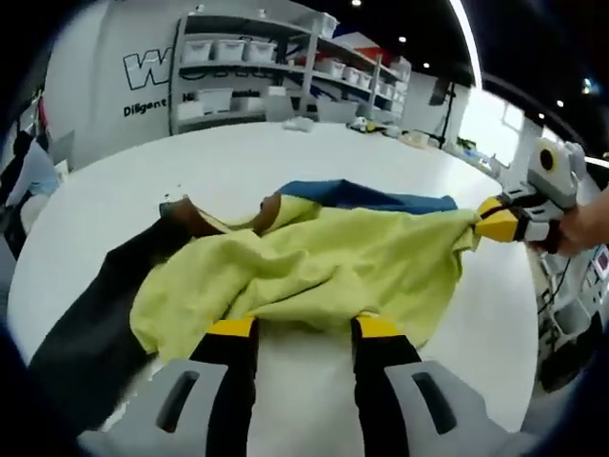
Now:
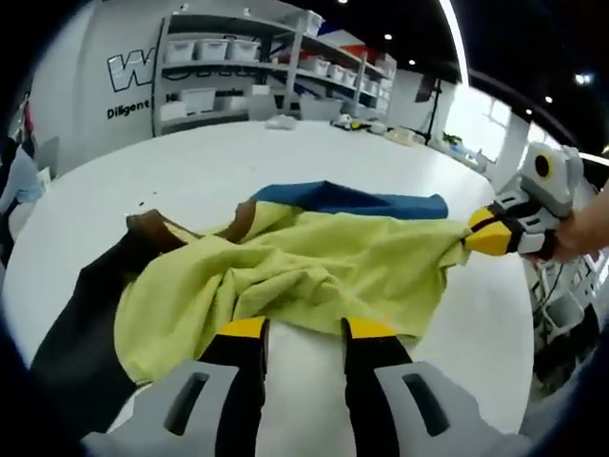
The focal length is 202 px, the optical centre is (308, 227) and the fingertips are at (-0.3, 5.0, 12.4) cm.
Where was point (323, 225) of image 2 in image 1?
[342, 219]
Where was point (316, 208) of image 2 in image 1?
[335, 205]
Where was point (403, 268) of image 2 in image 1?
[415, 257]
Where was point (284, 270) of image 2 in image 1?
[304, 262]
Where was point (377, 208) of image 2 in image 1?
[392, 205]
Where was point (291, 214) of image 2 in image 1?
[313, 209]
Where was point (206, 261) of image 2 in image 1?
[231, 250]
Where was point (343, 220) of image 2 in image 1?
[360, 215]
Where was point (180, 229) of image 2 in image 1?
[210, 218]
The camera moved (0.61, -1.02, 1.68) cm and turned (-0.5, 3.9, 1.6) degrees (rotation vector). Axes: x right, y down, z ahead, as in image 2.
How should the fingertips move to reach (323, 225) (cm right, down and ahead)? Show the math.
In image 1: (342, 219)
Lens distortion: small
Corrected for the turn = (342, 219) rotated by (0.5, -3.9, -1.6) degrees = (328, 217)
Parallax in y = 217 - 225 = -8 px, too small to triangulate
Depth: about 18.3 cm
Right of the camera = (x - centre x) * depth / focal length = (323 - 308) * 18.3 / 202 = 1.4 cm
Down from the camera = (y - centre y) * depth / focal length = (225 - 227) * 18.3 / 202 = -0.2 cm
Offset = (right, down, depth) - fingertips = (1.4, -0.2, 18.3) - (-0.3, 5.0, 12.4) = (1.7, -5.2, 5.9) cm
Is that point where the fingertips would close? no
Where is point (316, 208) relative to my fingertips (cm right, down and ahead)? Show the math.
In image 1: (335, 205)
Lens distortion: small
Corrected for the turn = (335, 205) rotated by (0.5, -3.9, -1.6) degrees = (320, 203)
Parallax in y = 203 - 208 = -5 px, too small to triangulate
Depth: about 28.1 cm
Right of the camera = (x - centre x) * depth / focal length = (316 - 308) * 28.1 / 202 = 1.1 cm
Down from the camera = (y - centre y) * depth / focal length = (208 - 227) * 28.1 / 202 = -2.6 cm
Offset = (right, down, depth) - fingertips = (1.1, -2.6, 28.1) - (-0.3, 5.0, 12.4) = (1.4, -7.6, 15.7) cm
Is that point where the fingertips would close? no
